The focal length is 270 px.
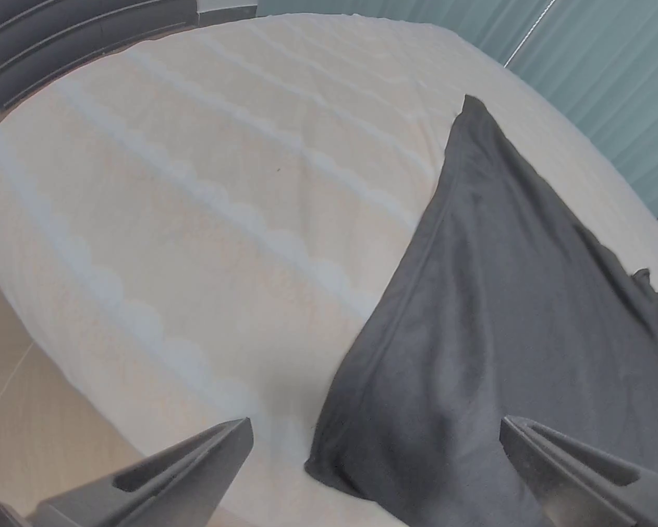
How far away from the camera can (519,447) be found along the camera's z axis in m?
0.060

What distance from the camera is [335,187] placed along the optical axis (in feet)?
0.598

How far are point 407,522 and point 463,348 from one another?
0.093 meters

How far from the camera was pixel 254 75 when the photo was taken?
0.792ft

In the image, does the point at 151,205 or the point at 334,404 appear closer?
the point at 334,404

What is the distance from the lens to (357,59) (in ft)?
1.101

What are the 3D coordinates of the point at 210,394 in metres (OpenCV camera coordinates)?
(-0.053, 0.055, 0.106)

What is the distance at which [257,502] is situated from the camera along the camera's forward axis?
0.088 m

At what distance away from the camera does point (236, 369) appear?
0.112 m

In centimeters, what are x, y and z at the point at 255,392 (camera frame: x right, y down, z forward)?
(-3.3, 5.5, 10.9)

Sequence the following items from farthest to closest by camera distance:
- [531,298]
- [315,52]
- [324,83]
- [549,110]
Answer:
[549,110] > [315,52] > [324,83] > [531,298]

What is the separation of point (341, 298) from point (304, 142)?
0.128m

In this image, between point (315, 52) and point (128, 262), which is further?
point (315, 52)

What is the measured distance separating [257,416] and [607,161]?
1441 mm

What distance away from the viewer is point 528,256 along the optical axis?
187 millimetres

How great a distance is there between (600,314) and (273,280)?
12.04 inches

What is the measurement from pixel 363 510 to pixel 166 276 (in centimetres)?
14.4

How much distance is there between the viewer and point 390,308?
0.142m

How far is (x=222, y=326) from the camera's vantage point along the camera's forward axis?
120 mm

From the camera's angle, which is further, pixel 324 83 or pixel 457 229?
pixel 324 83

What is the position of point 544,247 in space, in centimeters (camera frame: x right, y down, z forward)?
(19.6, -2.0, 20.2)

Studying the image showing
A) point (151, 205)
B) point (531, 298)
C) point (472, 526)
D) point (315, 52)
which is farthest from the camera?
point (315, 52)

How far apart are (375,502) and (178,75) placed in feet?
1.155
